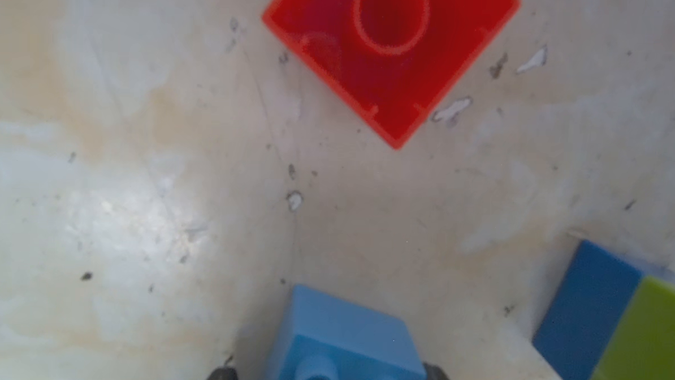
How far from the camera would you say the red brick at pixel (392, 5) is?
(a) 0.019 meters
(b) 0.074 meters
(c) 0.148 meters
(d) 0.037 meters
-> b
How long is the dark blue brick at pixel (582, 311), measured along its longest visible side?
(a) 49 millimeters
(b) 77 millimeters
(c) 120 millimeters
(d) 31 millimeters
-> d
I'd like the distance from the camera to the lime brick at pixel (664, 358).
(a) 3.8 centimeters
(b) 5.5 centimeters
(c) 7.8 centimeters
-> c
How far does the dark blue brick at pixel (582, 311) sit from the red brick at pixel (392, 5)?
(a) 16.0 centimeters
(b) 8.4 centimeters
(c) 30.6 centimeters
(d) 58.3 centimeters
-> b
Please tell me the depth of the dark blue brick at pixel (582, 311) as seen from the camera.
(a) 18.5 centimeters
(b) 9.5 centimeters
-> b
